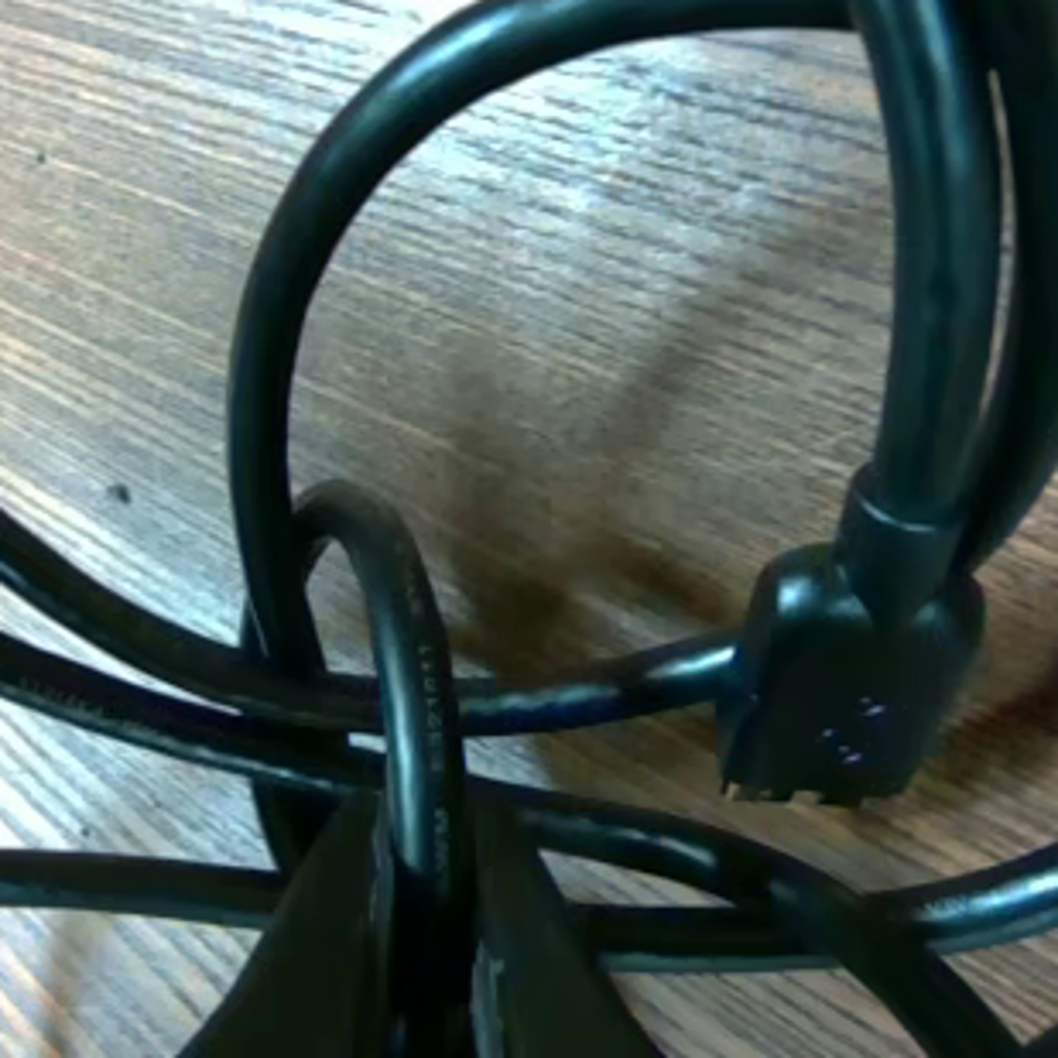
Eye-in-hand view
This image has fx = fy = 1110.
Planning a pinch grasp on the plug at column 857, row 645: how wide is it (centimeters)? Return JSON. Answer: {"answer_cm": 1.6}
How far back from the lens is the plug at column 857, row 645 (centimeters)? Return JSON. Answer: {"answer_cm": 8.0}
